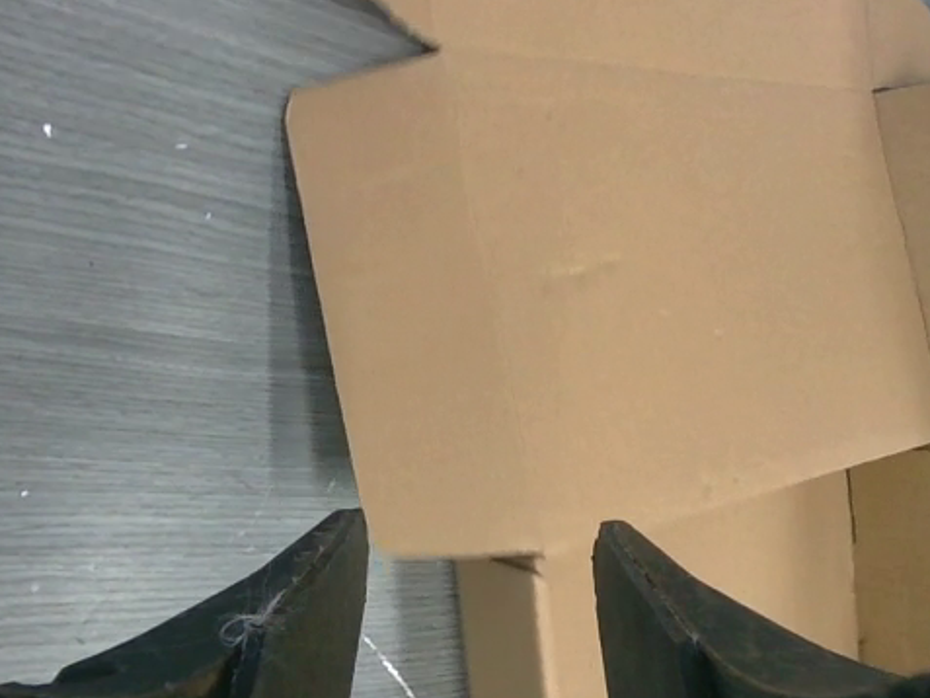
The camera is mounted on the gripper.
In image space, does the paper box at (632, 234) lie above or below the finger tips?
Above.
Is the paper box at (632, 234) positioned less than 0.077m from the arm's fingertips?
No.
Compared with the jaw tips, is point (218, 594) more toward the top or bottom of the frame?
Bottom.
